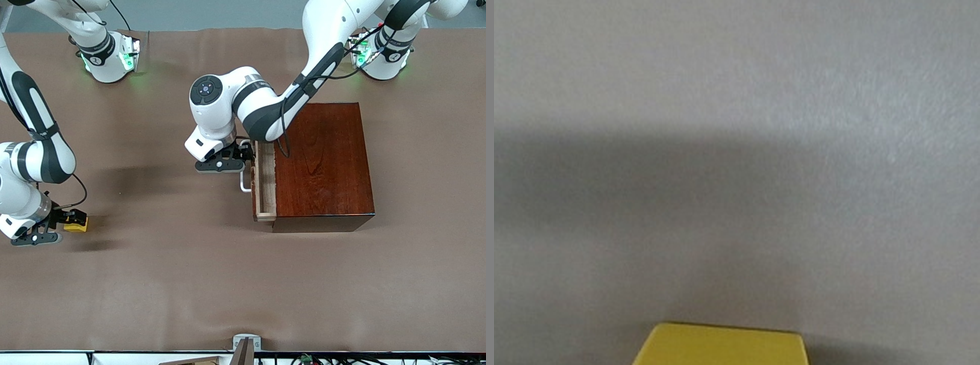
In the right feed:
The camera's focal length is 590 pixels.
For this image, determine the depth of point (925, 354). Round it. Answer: 19 centimetres from the camera.
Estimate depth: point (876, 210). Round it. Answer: That's 19 centimetres.
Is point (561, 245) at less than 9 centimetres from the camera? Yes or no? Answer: No.
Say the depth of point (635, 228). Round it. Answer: Roughly 19 centimetres.
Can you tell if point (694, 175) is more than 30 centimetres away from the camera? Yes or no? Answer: No.
